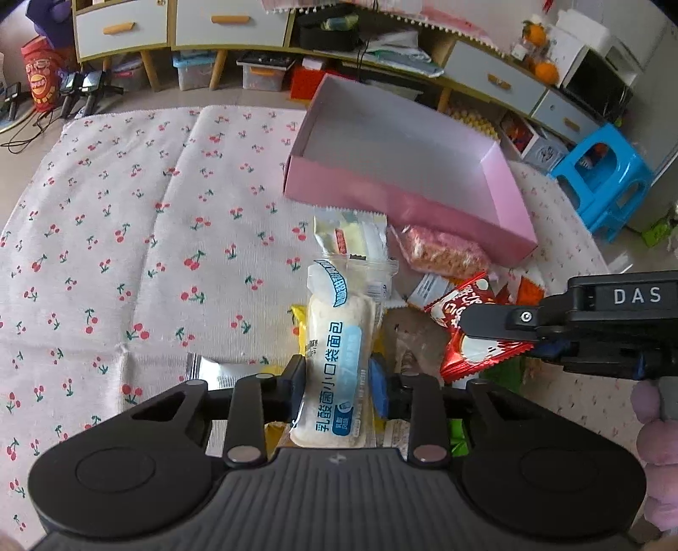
[INFO] nearer to lens (the spot at (567, 315) / the spot at (346, 411)): The spot at (567, 315)
[INFO] camera depth of the spot at (189, 238): 21.8cm
[INFO] the spot at (468, 225) depth: 25.5cm
[INFO] true distance the spot at (468, 225) to the spot at (567, 315): 18.0cm
[INFO] straight-line distance the spot at (346, 411) to the spot at (443, 236): 16.9cm
[INFO] range the spot at (437, 415) to the spot at (189, 238): 21.1cm
[INFO] depth reading for the spot at (243, 122): 30.4cm
[INFO] lens-to-spot at (437, 415) distance: 7.6cm
